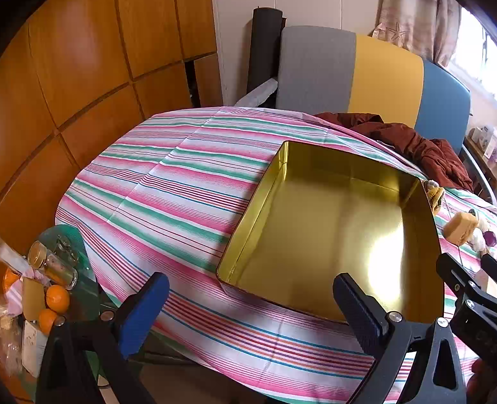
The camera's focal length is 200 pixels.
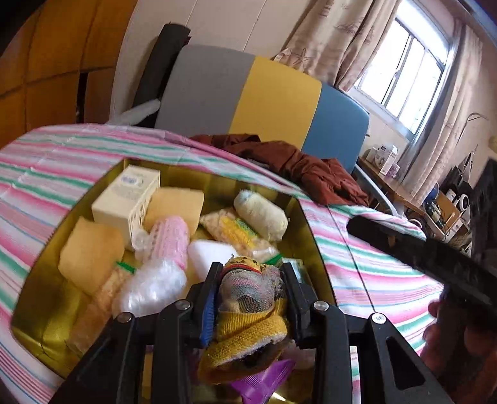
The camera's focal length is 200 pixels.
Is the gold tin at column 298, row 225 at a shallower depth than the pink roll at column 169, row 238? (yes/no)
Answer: No.
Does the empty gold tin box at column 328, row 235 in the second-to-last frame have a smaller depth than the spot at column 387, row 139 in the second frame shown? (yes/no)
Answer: Yes.
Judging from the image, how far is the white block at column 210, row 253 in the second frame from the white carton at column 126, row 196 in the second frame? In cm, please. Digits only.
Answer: 11.3
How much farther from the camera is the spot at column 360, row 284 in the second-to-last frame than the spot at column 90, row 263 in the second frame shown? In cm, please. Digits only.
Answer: 7.8
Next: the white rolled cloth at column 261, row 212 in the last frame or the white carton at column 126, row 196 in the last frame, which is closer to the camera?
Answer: white carton
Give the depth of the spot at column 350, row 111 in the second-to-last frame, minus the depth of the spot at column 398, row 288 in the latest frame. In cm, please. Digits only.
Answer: 53.4
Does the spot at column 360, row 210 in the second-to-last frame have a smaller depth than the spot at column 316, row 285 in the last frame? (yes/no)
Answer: No.
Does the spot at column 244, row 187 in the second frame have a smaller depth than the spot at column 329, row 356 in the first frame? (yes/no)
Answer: No.
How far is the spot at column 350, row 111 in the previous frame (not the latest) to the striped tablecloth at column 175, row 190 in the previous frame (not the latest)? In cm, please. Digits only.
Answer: 92.2
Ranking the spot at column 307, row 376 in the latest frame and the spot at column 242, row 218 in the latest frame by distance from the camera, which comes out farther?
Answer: spot at column 242, row 218 in the latest frame
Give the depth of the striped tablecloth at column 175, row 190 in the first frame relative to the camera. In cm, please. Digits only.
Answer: 35.6
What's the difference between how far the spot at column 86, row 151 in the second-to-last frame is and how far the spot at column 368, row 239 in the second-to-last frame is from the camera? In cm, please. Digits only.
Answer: 27.7
